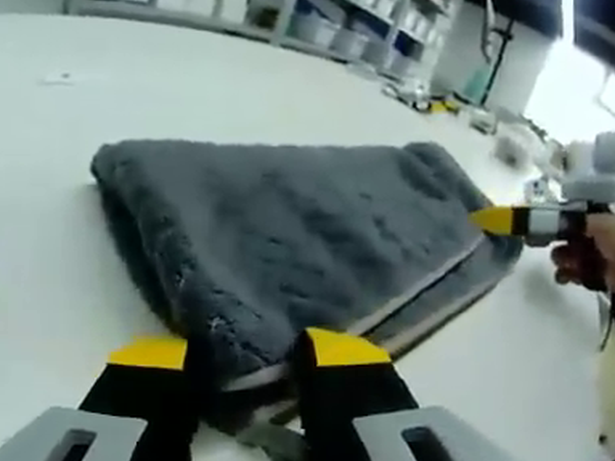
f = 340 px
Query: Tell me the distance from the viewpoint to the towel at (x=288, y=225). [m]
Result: Roughly 0.167 m.
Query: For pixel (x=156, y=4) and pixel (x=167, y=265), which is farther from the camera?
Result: Pixel (x=156, y=4).
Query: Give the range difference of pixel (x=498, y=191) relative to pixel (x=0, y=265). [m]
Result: Roughly 0.473 m.
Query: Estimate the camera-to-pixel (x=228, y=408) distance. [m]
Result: Roughly 0.102 m.
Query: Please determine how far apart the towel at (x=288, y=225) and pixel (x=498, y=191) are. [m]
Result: Roughly 0.560 m.
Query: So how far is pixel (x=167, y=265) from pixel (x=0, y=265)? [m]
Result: Roughly 0.081 m.
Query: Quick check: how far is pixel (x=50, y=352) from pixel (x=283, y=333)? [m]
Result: Roughly 0.086 m.
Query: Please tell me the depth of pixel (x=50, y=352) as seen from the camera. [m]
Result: Roughly 0.092 m.
